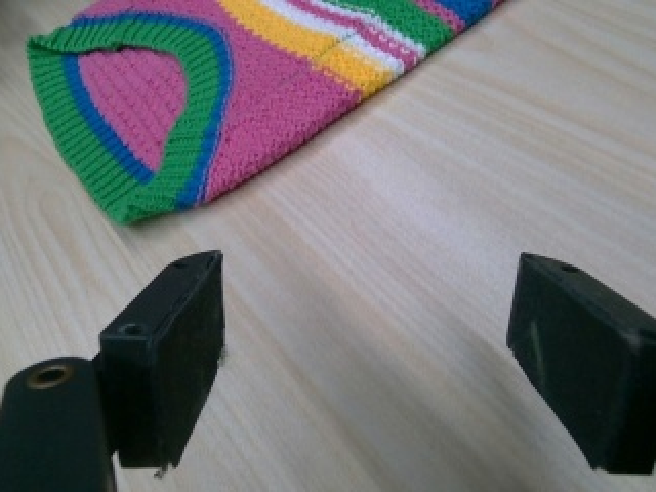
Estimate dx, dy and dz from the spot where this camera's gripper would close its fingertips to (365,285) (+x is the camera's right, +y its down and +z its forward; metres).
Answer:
(0.004, 0.006, 0.024)

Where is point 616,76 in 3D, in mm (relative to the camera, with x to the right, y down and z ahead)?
(97, -57, 150)

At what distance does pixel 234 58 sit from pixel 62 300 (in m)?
0.12

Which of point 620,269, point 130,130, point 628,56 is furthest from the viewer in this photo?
point 130,130

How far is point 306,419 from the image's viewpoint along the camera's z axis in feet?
0.40

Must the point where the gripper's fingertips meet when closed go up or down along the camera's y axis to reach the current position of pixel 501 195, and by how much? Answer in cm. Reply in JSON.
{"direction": "up", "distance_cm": 2.2}

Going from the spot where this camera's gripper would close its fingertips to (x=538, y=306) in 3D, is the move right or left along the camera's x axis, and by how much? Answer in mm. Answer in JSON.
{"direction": "right", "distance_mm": 33}

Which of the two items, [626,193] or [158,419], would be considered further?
[626,193]

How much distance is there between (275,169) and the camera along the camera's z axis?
6.50 inches

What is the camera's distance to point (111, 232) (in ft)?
0.55

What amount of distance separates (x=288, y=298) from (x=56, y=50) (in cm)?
19.1

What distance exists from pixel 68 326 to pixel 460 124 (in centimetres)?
15.4

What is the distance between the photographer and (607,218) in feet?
0.42

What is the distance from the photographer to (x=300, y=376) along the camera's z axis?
128mm

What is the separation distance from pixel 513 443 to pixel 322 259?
0.240ft

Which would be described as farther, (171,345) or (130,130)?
(130,130)

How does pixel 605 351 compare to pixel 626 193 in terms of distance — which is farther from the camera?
pixel 626 193

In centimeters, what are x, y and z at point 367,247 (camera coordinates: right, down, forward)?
(1.3, 0.0, 14.2)

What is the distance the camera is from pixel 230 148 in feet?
0.54

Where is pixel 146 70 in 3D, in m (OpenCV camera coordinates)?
(-0.085, -0.082, 0.206)

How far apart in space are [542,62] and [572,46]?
0.042 ft

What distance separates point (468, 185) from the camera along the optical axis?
14.4cm

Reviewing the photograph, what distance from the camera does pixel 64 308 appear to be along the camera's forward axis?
0.517ft

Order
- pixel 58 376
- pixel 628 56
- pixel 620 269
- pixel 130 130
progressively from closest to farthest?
pixel 58 376
pixel 620 269
pixel 628 56
pixel 130 130

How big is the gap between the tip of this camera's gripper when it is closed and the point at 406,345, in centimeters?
2.9

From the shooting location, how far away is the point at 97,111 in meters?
0.20

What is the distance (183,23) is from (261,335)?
0.529 feet
